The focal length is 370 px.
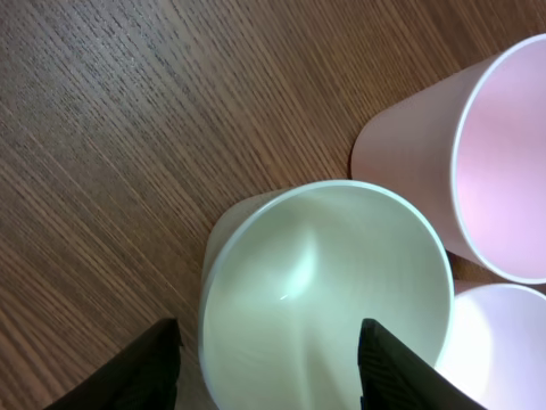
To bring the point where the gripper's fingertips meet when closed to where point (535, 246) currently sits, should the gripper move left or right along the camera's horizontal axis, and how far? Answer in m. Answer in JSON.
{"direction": "right", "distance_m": 0.096}

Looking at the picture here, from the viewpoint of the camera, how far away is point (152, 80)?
0.16m

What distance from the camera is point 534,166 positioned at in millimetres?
149

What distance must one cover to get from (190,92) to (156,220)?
0.195 feet

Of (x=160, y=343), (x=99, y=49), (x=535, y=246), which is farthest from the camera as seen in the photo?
(x=99, y=49)

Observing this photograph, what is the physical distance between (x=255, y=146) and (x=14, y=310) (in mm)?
127

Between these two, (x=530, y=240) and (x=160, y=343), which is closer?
(x=160, y=343)

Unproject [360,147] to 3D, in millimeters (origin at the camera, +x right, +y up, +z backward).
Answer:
(41, 27, -176)

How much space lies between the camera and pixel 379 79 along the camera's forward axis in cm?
18.9

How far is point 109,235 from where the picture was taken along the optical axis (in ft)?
0.53

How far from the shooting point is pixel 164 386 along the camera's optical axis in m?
0.08

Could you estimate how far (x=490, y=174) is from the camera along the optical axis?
0.549ft

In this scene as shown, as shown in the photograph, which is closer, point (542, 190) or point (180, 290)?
point (542, 190)

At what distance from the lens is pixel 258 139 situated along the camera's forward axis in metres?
0.18

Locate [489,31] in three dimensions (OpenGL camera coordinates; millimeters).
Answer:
(120, 96, -204)

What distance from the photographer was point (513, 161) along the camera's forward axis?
0.516ft

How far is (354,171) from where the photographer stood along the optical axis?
182mm

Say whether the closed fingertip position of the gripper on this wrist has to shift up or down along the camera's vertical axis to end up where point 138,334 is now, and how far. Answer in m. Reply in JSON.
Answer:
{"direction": "down", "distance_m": 0.026}

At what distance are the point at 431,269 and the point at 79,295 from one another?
0.472 ft

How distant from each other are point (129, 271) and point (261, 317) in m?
0.06

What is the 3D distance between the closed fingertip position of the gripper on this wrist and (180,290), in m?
0.09

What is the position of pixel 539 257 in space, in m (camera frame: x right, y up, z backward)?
(0.092, -0.018, -0.127)

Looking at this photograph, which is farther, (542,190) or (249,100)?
(249,100)

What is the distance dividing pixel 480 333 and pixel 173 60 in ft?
0.73

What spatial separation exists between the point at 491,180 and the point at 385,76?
0.07m

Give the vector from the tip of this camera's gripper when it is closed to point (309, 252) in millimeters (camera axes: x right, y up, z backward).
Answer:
(17, 14, -64)

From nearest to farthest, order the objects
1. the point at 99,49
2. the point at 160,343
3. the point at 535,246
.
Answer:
the point at 160,343 → the point at 535,246 → the point at 99,49
